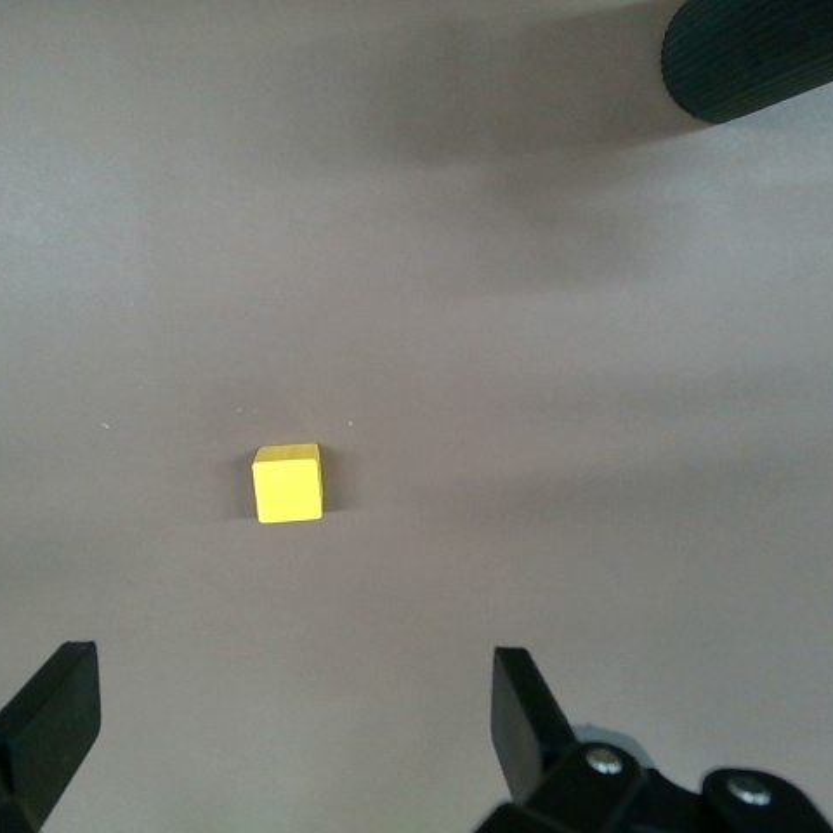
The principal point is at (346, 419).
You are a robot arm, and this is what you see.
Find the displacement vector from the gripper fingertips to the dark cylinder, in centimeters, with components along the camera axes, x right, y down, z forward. (25.0, -28.2, 24.3)
